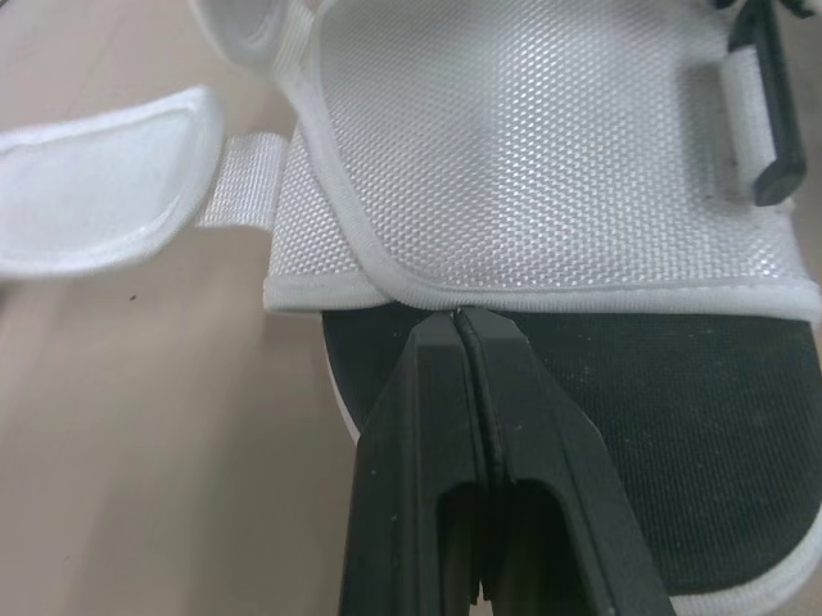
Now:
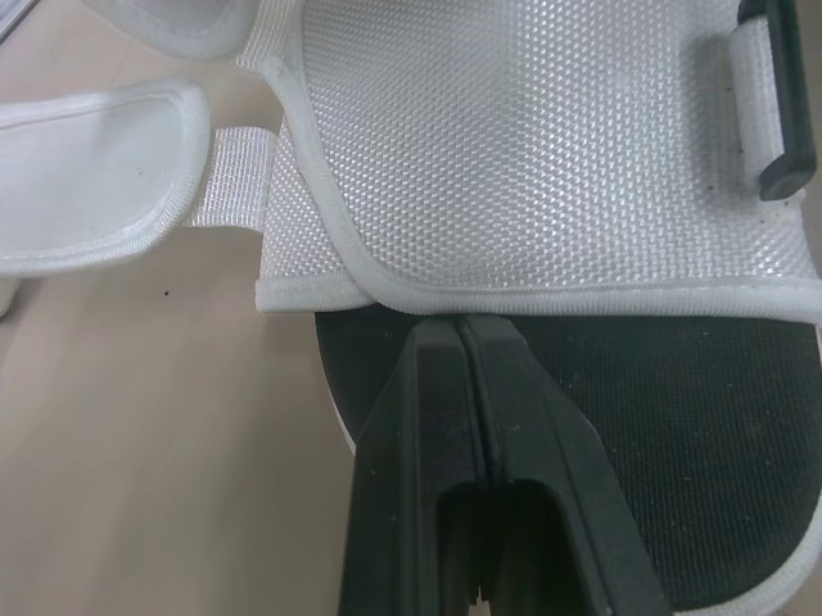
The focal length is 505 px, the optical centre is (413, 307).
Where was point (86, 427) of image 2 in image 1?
[73, 424]
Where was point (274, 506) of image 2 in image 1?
[267, 500]
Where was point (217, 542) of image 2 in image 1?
[209, 536]
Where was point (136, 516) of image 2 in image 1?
[126, 512]
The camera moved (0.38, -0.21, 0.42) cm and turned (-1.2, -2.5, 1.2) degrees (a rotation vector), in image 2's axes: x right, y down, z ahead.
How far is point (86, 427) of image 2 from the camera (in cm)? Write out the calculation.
Same point in image 1: (73, 424)
Lens distortion: small
Without the rotation = (73, 424) rotated by (1.2, 2.5, -1.2) degrees = (108, 416)
Shift in x = 108 - 86 = 22 px
Pixels from centre = 108 - 413 = -305 px
Depth = (focal length · move right - pixels from centre · move ahead) / shift = (505 · 0.38 - (-305) · 0.42) / 22 = (191.9 - (-128.1)) / 22 = 320 / 22 = 14.5 cm
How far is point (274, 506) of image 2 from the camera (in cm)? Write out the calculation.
Same point in image 1: (267, 500)
Lens distortion: small
Without the rotation = (267, 500) rotated by (1.2, 2.5, -1.2) degrees = (295, 489)
Shift in x = 295 - 274 = 21 px
Pixels from centre = 295 - 413 = -118 px
Depth = (focal length · move right - pixels from centre · move ahead) / shift = (505 · 0.38 - (-118) · 0.42) / 21 = (191.9 - (-49.56)) / 21 = 241.46 / 21 = 11.5 cm
